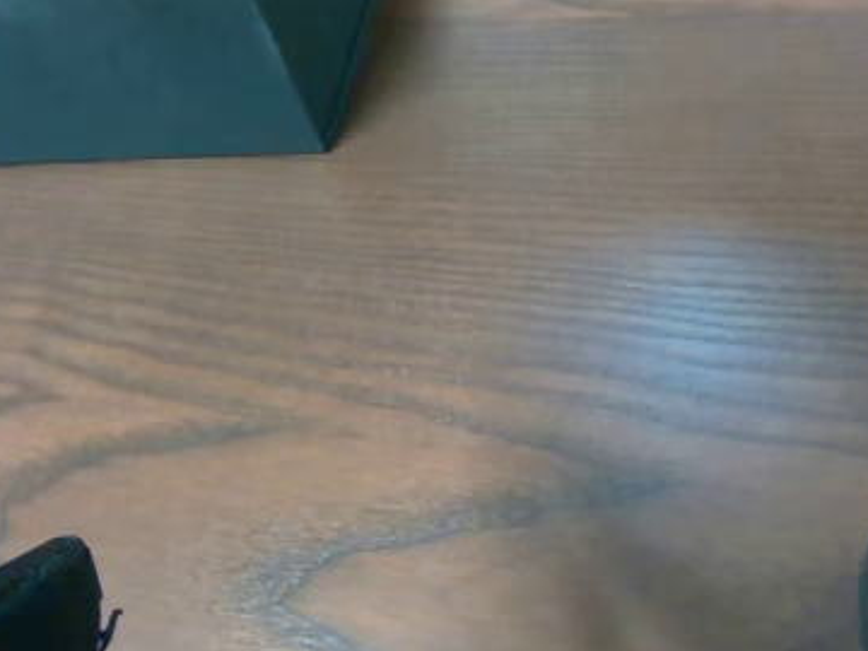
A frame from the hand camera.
How much lateral travel brings the tool tip in line with the box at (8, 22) (centimeters)? Round it.
Answer:
15 centimeters left
How far forward must the end effector still travel before its fingertips draw level with the box (centimeters)? Round it.
Answer:
19 centimeters
For the tool to point directly at the box, does it move up or down in the camera picture?
Answer:
up
